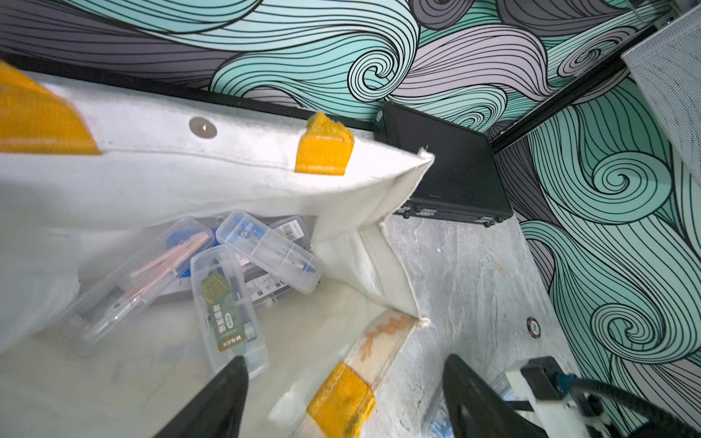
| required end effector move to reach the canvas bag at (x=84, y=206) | Left by 15 cm, up by 3 cm, forward by 7 cm |
